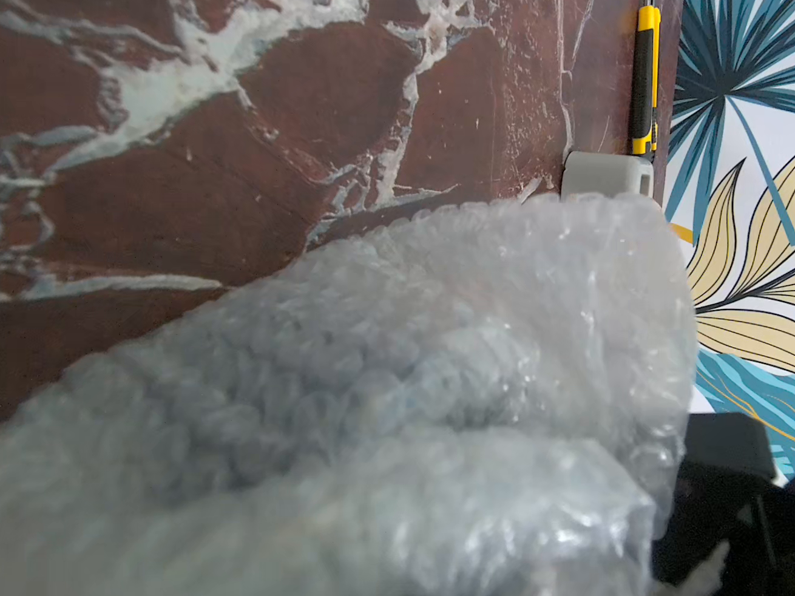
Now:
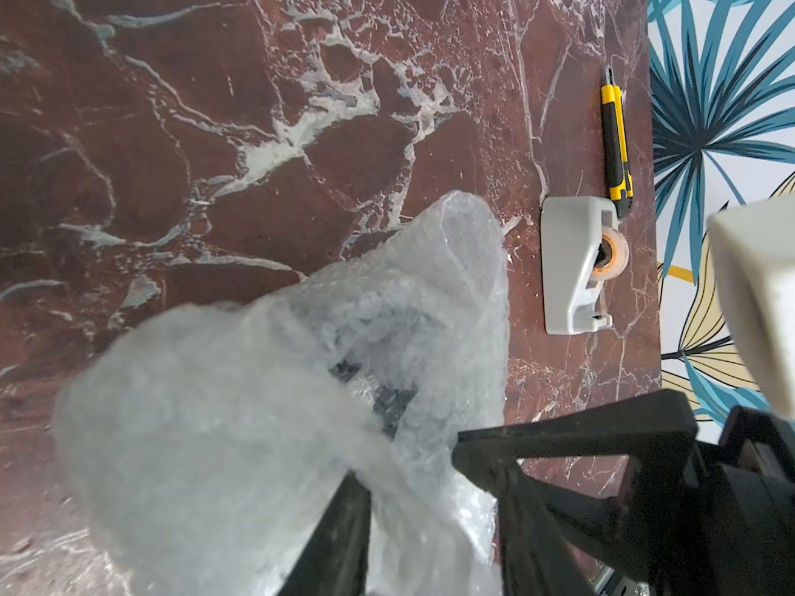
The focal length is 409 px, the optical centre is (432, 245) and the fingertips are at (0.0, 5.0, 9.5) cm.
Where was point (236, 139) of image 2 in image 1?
[95, 54]
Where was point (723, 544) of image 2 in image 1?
out of view
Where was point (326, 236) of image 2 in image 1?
[281, 226]
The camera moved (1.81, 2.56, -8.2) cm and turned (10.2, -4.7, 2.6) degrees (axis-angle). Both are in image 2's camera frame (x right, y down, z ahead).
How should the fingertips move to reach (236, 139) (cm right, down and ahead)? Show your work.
Same point in image 1: (95, 54)
Lens distortion: small
With the camera's turn undone = (95, 54) rotated by (-10.2, 4.7, -2.6) degrees = (159, 158)
Disparity in x = 159 - 236 = -77 px
Pixels from centre = 159 - 432 = -273 px
Depth = (focal length * move right - pixels from centre * move ahead) / disparity = (409 * 1.81 - (-273) * (-8.2)) / (-77) = (740.29 - 2238.6) / (-77) = -1498.31 / (-77) = 19.5 cm
Right of the camera ~ -9.4 cm
Down from the camera ~ -4.7 cm
From the fingertips = (right, down, depth) - fingertips = (-9.4, -4.7, 19.5) - (0.0, 5.0, 9.5) = (-9.4, -9.7, 10.0) cm
Between the fingers? no
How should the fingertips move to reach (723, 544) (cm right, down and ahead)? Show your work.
Same point in image 1: out of view, so can't triangulate
Depth ~ 10.7 cm
Right of the camera ~ 7.7 cm
Down from the camera ~ 7.4 cm
From the fingertips = (right, down, depth) - fingertips = (7.7, 7.4, 10.7) - (0.0, 5.0, 9.5) = (7.7, 2.4, 1.2) cm
Between the fingers? no
